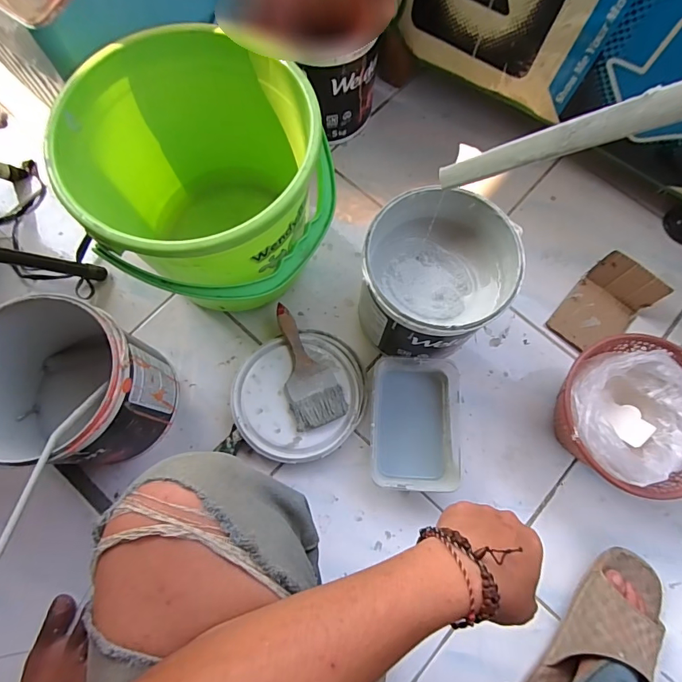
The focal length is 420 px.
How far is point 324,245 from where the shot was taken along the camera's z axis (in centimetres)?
67.9

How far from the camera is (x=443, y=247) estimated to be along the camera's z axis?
1.813 feet

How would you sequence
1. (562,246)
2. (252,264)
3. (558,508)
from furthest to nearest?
(562,246), (558,508), (252,264)

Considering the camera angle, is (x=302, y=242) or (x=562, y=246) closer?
(x=302, y=242)

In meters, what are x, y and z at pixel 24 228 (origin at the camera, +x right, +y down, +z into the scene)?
(-0.529, -0.188, 0.705)

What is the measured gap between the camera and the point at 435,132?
29.81 inches

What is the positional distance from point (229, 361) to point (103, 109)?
34.8 cm

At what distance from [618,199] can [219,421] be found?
0.72 metres

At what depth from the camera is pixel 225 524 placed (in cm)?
27.3

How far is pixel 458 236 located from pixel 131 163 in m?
0.45

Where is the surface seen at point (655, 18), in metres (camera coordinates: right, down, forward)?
(0.359, -0.368, 0.482)

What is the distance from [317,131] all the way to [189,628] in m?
0.44

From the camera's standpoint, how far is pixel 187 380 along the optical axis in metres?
0.62

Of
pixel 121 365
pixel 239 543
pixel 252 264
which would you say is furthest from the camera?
pixel 252 264

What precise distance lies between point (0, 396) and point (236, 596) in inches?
16.17

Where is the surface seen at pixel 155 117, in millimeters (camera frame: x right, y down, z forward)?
(-247, -297, 562)

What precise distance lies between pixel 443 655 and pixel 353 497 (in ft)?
0.71

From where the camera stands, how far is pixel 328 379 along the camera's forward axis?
0.58 m

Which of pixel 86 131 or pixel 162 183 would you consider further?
pixel 162 183

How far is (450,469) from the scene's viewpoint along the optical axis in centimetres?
55.5

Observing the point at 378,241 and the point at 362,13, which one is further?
the point at 362,13

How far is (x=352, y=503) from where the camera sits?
1.866 ft

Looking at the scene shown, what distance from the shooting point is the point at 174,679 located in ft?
0.72
